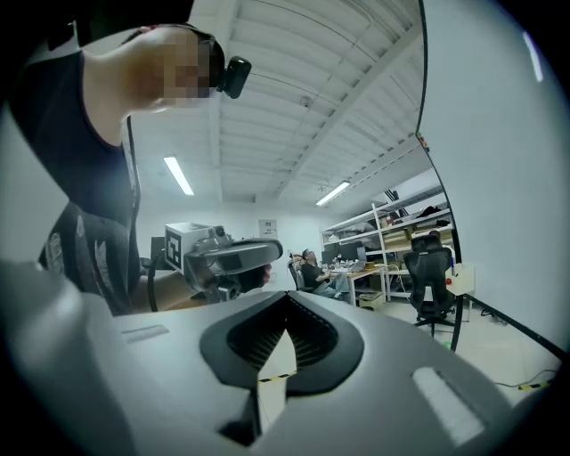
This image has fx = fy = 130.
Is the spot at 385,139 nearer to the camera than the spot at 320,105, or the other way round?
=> spot at 320,105
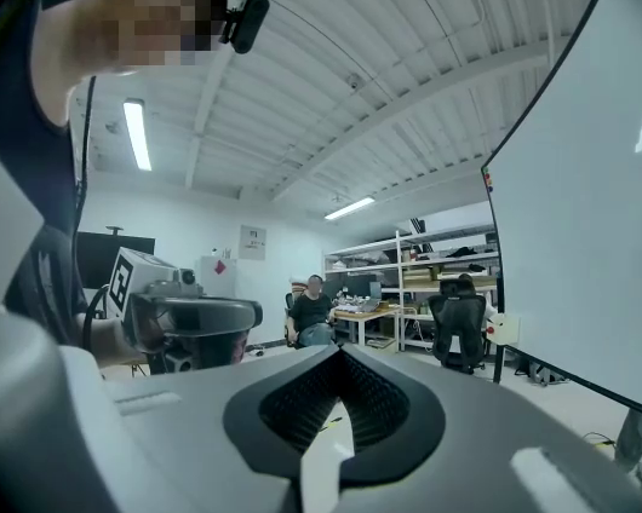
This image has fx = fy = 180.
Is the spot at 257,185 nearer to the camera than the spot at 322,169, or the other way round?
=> spot at 322,169
